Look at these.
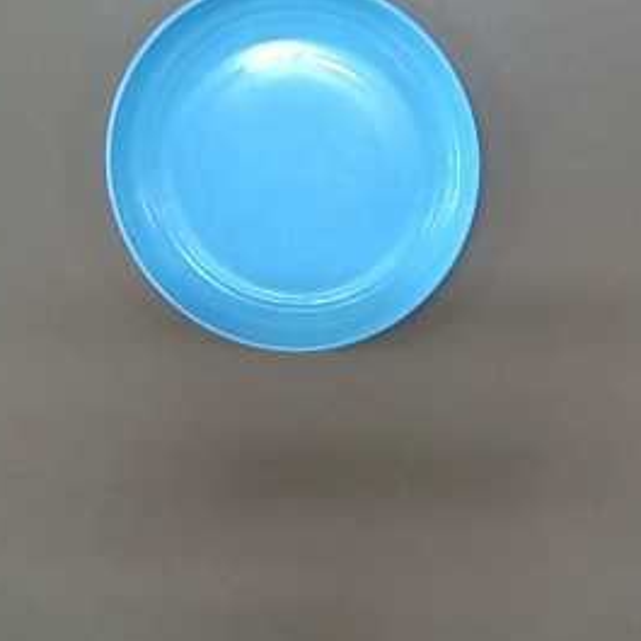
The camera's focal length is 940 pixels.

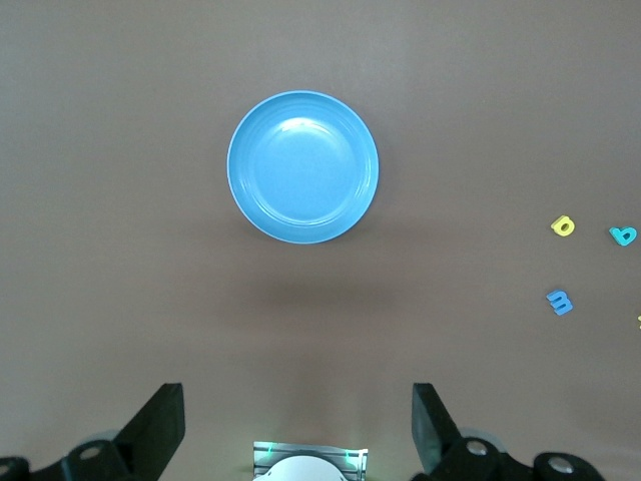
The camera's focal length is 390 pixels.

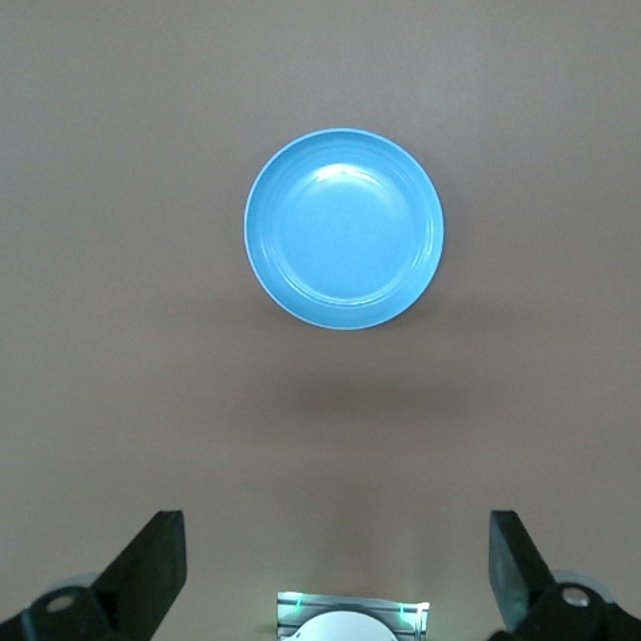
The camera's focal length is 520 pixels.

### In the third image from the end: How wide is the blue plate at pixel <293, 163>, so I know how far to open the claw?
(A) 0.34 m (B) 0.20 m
B

